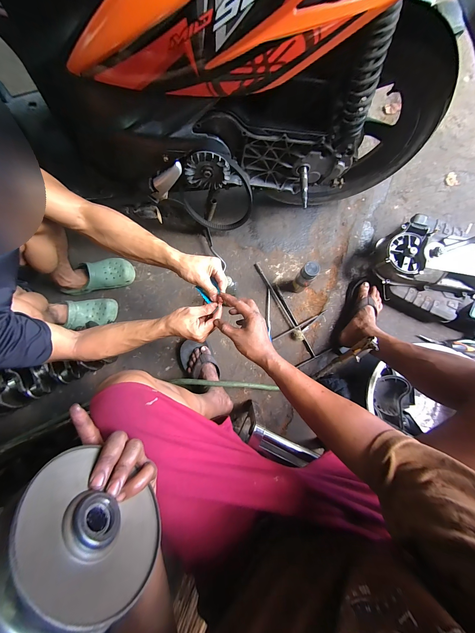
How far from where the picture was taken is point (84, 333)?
0.501m

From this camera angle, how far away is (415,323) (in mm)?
832

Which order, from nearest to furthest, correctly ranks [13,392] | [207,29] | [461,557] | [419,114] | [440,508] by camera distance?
[461,557]
[440,508]
[207,29]
[419,114]
[13,392]

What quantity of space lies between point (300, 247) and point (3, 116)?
2.611 feet

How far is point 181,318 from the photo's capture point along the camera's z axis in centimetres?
45.7

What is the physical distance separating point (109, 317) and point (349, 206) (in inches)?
39.23

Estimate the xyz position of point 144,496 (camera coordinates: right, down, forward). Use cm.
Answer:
(-10.5, 20.4, 25.9)

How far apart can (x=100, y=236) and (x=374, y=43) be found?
23.09 inches

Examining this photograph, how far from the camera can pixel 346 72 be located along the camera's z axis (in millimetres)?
407

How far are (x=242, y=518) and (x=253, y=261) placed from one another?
0.736m

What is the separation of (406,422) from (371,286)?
45.7 centimetres

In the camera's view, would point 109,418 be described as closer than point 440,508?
No

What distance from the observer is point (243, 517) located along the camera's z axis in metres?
0.348

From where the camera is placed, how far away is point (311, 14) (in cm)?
26.4

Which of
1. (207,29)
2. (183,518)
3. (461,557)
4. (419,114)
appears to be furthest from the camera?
(419,114)

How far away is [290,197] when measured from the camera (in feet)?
2.729

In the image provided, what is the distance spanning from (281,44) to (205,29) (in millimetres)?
95

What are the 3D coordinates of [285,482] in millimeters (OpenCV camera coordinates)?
(72, 250, 345)

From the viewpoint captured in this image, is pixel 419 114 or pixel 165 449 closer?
pixel 165 449

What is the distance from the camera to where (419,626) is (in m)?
0.171

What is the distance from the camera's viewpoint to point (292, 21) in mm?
267

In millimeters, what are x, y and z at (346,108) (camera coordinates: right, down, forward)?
(223, -426, 469)

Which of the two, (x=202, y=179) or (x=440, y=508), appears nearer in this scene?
(x=440, y=508)
